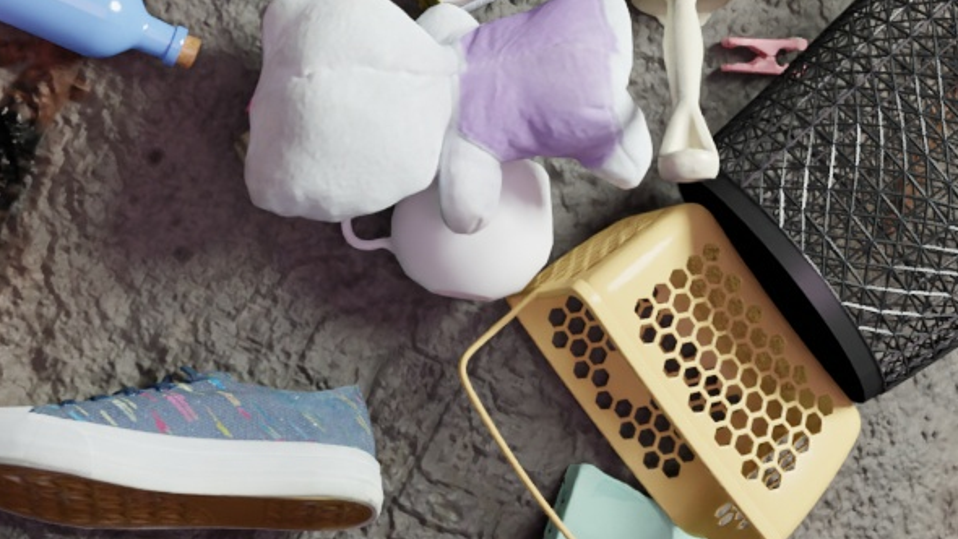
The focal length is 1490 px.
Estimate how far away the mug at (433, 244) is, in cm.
83.1
